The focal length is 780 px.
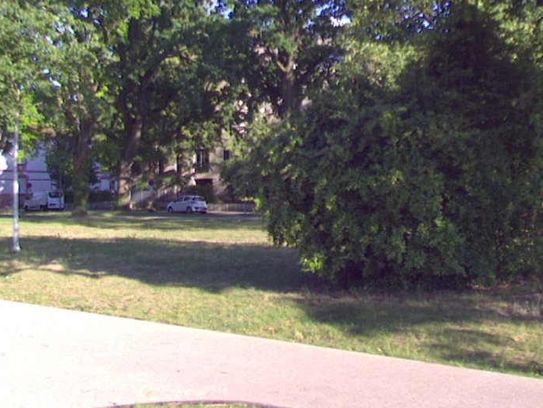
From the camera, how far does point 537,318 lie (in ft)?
24.1

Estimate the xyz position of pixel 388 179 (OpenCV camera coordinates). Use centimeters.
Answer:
(128, -26, 849)

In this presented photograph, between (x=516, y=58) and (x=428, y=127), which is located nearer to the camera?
(x=428, y=127)

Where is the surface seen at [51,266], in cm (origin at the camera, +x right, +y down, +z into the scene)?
(-389, 106, 1405)

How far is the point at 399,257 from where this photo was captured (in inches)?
347

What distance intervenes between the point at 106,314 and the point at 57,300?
1.66 metres

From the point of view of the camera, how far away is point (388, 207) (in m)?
8.79

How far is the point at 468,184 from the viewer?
8.58 m

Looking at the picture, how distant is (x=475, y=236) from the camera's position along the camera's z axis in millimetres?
9759

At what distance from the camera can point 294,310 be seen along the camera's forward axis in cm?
879

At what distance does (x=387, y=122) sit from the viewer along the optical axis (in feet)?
28.6

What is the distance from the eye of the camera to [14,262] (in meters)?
14.7

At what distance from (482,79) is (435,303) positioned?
320 centimetres

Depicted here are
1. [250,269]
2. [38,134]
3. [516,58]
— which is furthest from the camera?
[38,134]

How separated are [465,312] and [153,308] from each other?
153 inches

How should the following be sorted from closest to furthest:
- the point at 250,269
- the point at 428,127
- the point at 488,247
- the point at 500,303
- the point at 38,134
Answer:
1. the point at 500,303
2. the point at 428,127
3. the point at 488,247
4. the point at 250,269
5. the point at 38,134

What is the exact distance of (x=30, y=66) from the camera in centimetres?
1642

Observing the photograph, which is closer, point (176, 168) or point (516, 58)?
point (516, 58)

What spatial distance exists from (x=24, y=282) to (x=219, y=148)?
2355 inches

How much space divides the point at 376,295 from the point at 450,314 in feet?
5.18

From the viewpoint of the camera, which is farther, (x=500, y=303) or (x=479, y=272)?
(x=479, y=272)

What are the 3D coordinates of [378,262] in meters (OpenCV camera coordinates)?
(1.26, 0.66, 9.14)

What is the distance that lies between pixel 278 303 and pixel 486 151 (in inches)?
117
